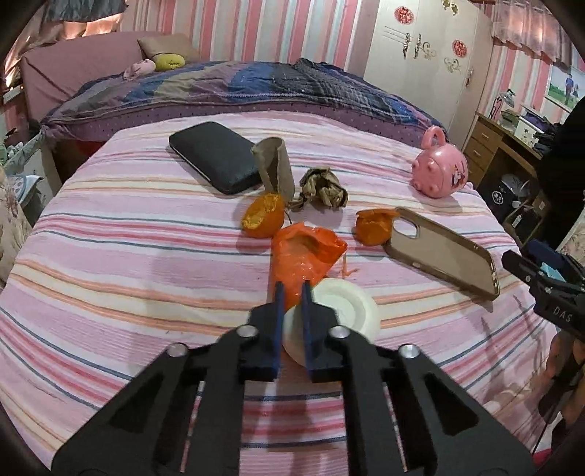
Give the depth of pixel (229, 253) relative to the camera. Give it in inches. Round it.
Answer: About 7 in
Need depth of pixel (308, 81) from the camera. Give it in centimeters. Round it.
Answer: About 78 cm
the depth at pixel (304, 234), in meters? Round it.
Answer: About 0.16 m
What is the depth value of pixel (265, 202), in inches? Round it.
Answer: About 7 in
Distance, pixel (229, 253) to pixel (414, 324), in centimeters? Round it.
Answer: About 15 cm
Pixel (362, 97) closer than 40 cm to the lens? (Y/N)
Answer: N
